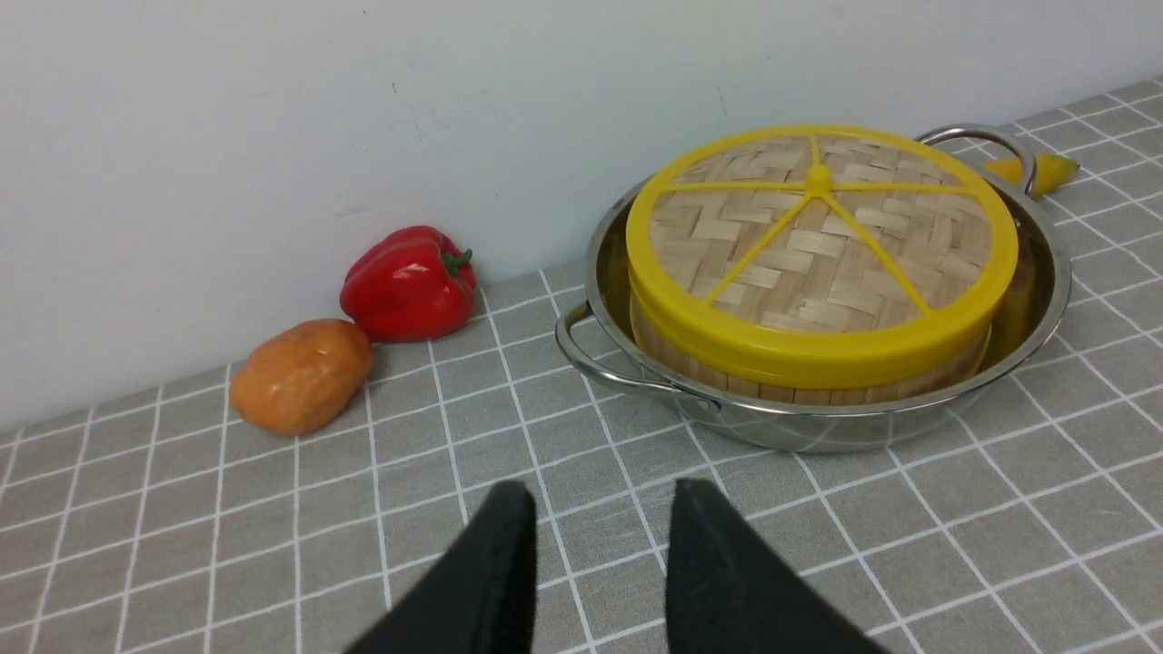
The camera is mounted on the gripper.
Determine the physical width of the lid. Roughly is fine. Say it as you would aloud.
twenty-one centimetres
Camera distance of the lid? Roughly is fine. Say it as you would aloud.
forty-five centimetres
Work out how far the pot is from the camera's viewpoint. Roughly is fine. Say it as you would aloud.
forty-two centimetres
